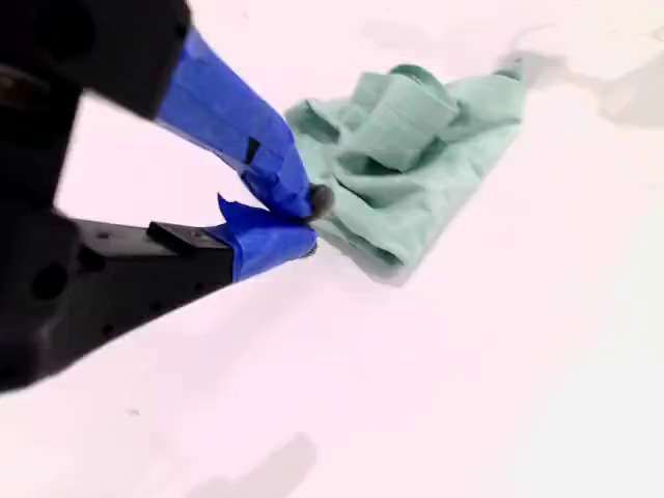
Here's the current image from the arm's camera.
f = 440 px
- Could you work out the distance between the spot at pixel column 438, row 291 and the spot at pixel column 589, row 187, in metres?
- around 0.10 metres
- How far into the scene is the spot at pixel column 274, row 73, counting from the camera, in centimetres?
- around 38 centimetres
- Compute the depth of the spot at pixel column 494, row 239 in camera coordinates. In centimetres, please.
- around 24 centimetres
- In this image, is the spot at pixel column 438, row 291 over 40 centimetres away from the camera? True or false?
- false
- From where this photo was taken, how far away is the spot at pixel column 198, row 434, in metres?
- around 0.22 metres
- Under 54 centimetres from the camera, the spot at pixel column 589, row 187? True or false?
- true
